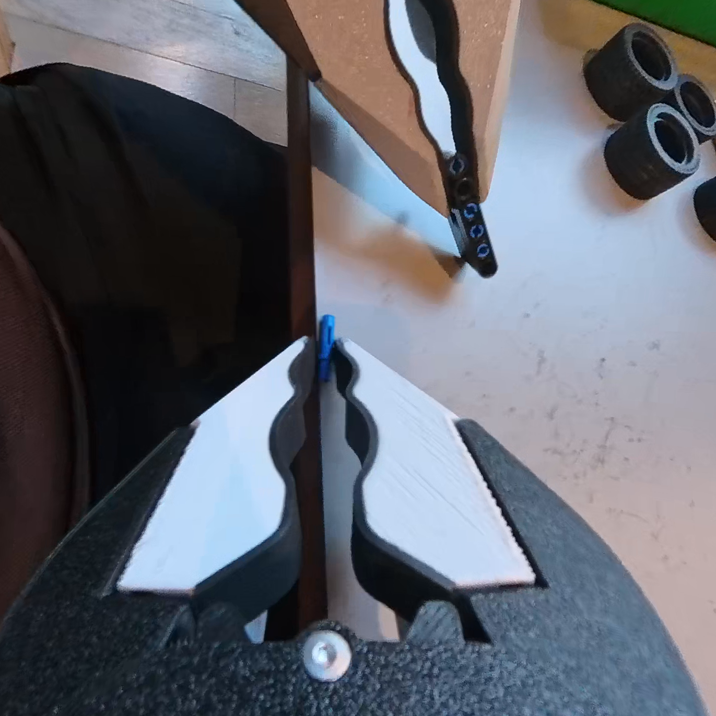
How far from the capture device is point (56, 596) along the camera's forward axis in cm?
5.6

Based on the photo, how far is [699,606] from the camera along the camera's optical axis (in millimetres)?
194

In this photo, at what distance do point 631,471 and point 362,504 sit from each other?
0.177 m

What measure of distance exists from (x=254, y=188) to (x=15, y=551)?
0.771 feet

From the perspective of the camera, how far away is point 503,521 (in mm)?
74

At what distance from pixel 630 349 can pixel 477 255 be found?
11.2cm

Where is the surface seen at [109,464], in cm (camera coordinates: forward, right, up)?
(18.4, -11.5, -5.0)

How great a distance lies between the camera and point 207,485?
7.7cm

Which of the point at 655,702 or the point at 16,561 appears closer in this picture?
the point at 655,702

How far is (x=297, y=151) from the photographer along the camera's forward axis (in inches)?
7.03

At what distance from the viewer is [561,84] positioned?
0.253 metres

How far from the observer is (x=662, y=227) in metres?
0.259

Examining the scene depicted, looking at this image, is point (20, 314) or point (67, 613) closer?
point (67, 613)

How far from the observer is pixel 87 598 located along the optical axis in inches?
2.22

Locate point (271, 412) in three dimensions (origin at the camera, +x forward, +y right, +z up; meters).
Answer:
(0.098, -0.021, -0.013)

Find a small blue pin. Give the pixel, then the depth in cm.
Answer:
[325, 346], 14.6 cm

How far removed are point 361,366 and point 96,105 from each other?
24.1 cm
